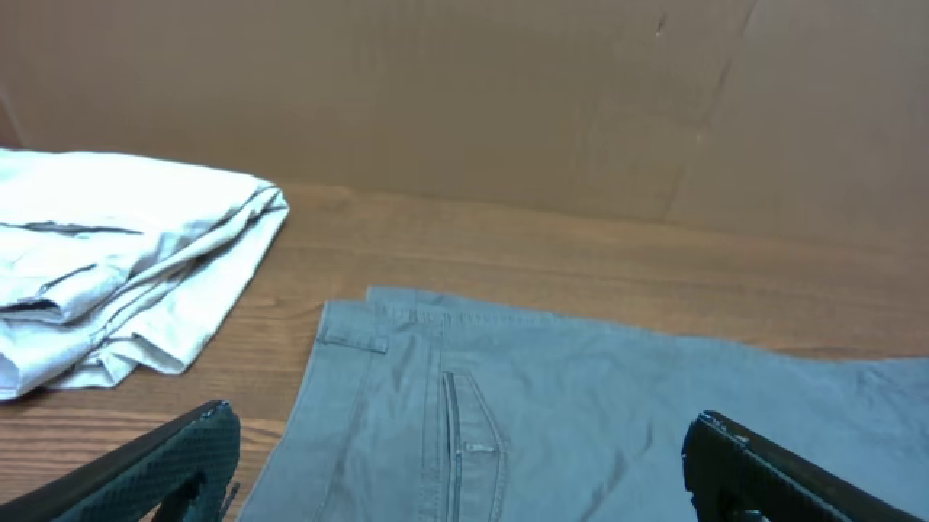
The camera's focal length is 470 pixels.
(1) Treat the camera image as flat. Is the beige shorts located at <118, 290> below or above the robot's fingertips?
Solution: Above.
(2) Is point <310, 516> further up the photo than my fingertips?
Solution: No.
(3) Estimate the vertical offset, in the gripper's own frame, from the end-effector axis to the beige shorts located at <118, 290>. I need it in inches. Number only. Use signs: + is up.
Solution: -3.2
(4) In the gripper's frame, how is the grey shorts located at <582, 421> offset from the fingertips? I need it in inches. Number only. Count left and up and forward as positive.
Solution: [-3.1, -6.6, 6.7]
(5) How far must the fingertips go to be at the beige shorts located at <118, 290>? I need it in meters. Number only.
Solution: 0.315
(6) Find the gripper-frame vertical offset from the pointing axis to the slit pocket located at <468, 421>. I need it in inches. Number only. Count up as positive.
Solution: -6.1
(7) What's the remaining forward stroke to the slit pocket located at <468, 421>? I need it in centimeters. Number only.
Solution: 15.8
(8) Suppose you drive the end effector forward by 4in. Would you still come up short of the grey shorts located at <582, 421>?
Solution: Yes.
